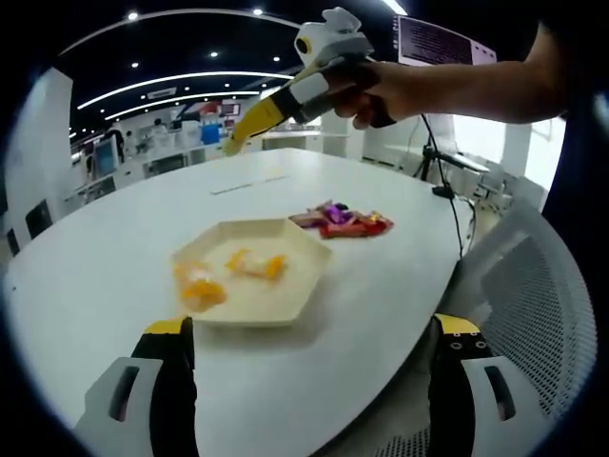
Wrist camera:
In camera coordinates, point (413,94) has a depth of 15.4 centimetres.
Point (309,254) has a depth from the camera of 28.5 centimetres.
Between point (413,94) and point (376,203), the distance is 35.8 centimetres.
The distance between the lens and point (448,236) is 36.5 centimetres.
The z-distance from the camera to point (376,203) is 50.0 centimetres.
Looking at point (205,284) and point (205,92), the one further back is point (205,92).
